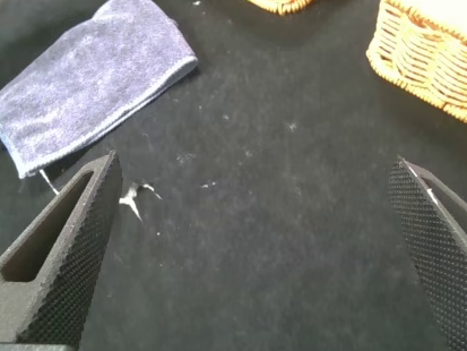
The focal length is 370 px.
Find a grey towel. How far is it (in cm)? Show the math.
Pixel: (114, 61)
Endpoints: (4, 145), (170, 19)
Size in the image = sqrt((170 - 4)^2 + (145 - 19)^2) = 208 px
Real size ≈ 17.0 cm
Depth = focal length * real size / size in the image = 370 * 17.0 / 208 = 30.2 cm
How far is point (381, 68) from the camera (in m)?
0.257
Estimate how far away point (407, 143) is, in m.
0.238
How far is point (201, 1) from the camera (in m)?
0.333
